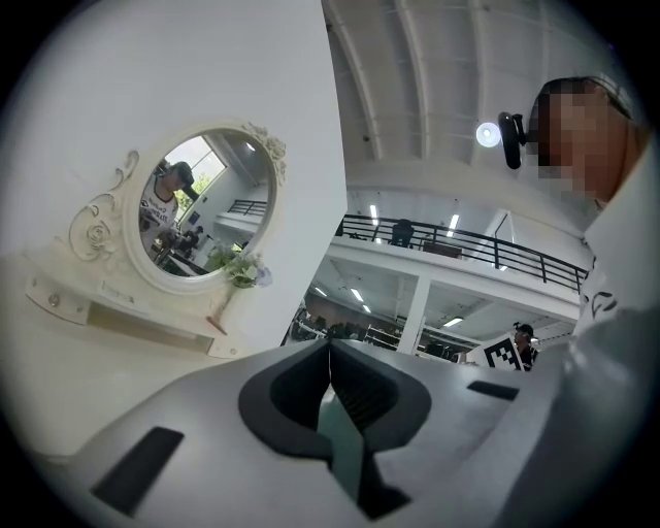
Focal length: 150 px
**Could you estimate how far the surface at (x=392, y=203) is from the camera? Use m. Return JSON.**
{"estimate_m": 4.90}

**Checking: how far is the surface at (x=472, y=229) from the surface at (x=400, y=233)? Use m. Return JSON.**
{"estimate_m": 3.21}

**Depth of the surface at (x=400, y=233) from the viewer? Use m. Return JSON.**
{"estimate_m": 3.38}

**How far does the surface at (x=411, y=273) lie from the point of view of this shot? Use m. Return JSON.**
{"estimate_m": 2.65}

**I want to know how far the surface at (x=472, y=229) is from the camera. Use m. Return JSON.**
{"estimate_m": 4.02}

